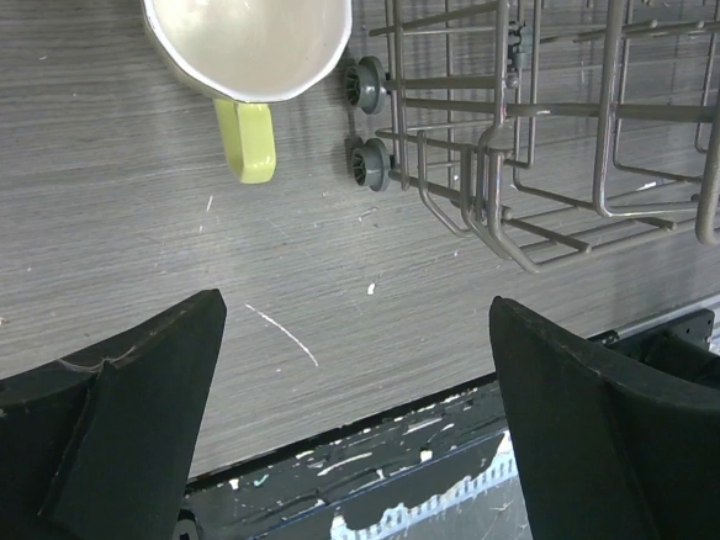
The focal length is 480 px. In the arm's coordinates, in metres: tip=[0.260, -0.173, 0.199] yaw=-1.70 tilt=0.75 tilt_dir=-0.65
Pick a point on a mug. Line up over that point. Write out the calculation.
Mug: at (248, 24)
Where the gripper would land: (237, 206)
Gap right in the picture ≈ 0.008 m
Gap up in the picture ≈ 0.109 m
Picture right, in the arm's axes = (cos(yaw), sin(yaw)) = (cos(-1.70), sin(-1.70)) = (-0.129, -0.992)
Picture up, in the arm's axes = (-sin(yaw), cos(yaw)) = (0.992, -0.129)
Move = gap right * picture right + gap up * picture up = 0.008 * (-0.129, -0.992) + 0.109 * (0.992, -0.129) = (0.107, -0.022) m
New position = tip + move = (0.260, -0.173) + (0.107, -0.022) = (0.367, -0.195) m
Length of the move = sqrt(0.107^2 + (-0.022)^2) = 0.109 m
Lined up to begin with (within 0.02 m)? 0.109 >= 0.02, so no
